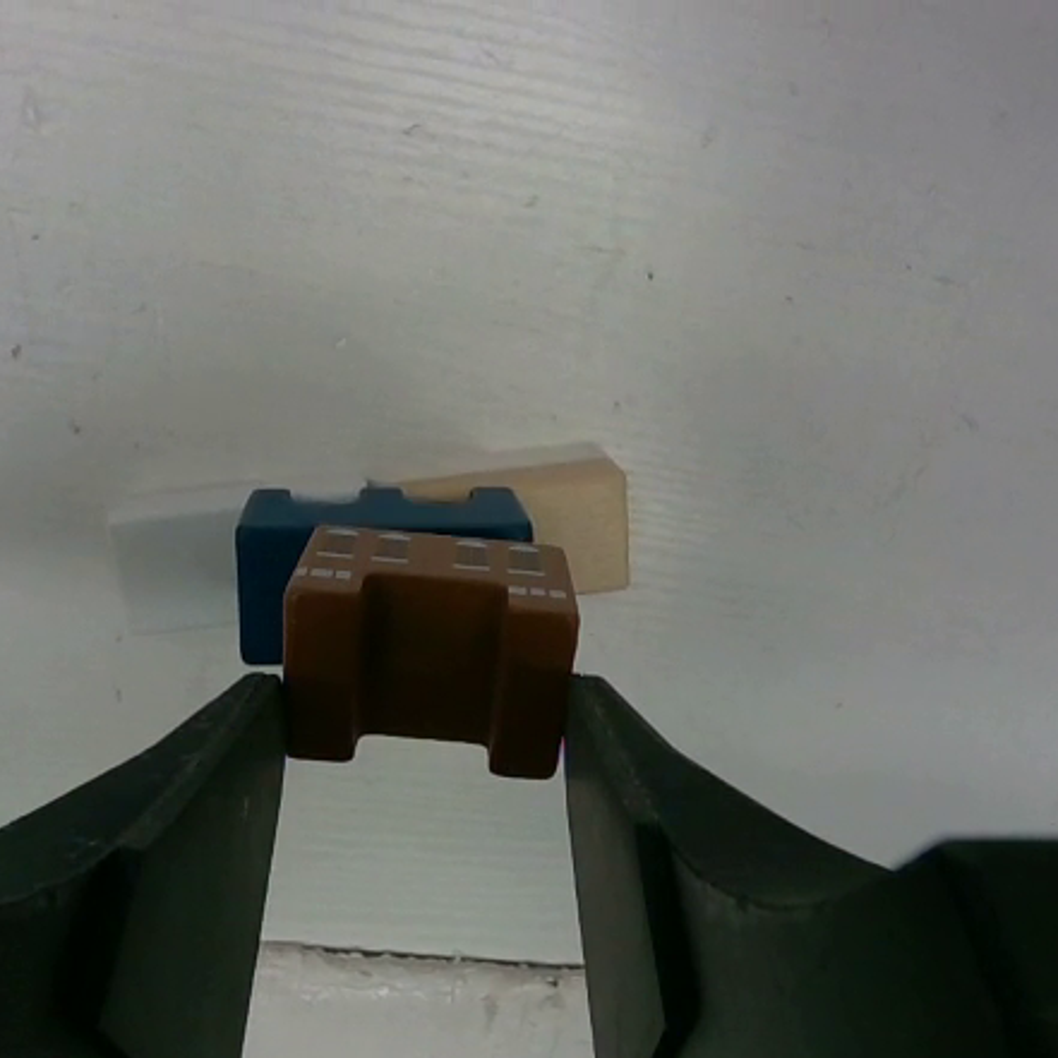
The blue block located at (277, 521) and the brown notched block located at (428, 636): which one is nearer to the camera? the brown notched block
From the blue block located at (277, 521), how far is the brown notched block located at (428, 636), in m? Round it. approximately 0.05 m
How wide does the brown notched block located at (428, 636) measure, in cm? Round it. approximately 4 cm
